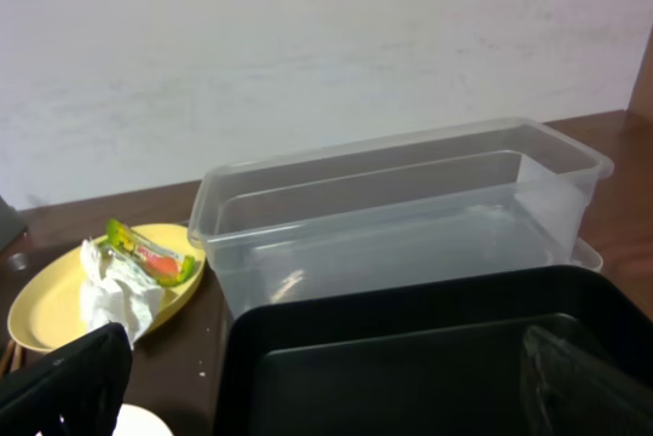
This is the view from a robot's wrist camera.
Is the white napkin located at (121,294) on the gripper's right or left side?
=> left
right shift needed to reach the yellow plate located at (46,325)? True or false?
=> false
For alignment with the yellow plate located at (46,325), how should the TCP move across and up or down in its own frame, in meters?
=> 0.254 m to the left, 0.171 m down
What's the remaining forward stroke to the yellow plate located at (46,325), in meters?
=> roughly 0.213 m
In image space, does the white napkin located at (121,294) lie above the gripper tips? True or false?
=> true
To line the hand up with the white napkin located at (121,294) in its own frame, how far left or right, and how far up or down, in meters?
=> 0.179 m to the left, 0.140 m down
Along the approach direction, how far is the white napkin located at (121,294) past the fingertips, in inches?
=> roughly 8.6 in
